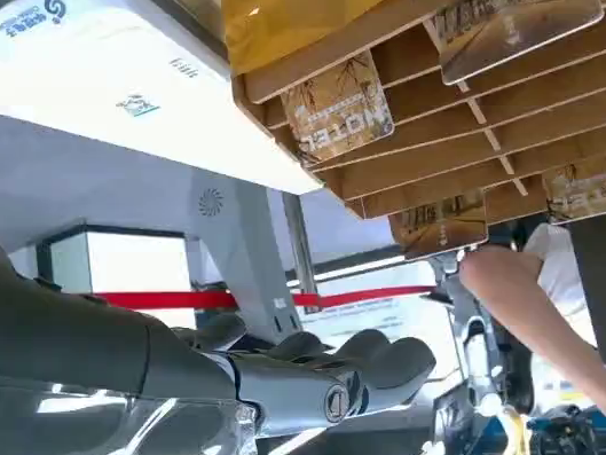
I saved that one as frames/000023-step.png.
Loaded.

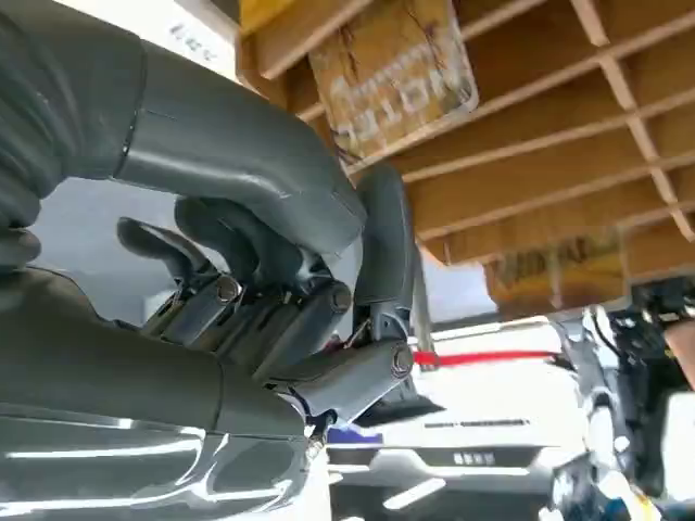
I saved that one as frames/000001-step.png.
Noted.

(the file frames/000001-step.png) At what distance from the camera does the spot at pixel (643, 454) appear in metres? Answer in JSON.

{"estimate_m": 1.6}

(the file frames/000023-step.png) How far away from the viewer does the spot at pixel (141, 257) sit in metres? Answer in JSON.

{"estimate_m": 3.6}

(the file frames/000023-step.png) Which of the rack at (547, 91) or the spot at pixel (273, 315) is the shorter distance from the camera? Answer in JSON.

{"estimate": "rack at (547, 91)"}

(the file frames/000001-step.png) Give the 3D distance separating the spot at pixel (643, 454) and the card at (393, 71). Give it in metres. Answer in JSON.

{"estimate_m": 2.0}

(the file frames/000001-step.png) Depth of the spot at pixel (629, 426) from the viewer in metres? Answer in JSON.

{"estimate_m": 1.7}

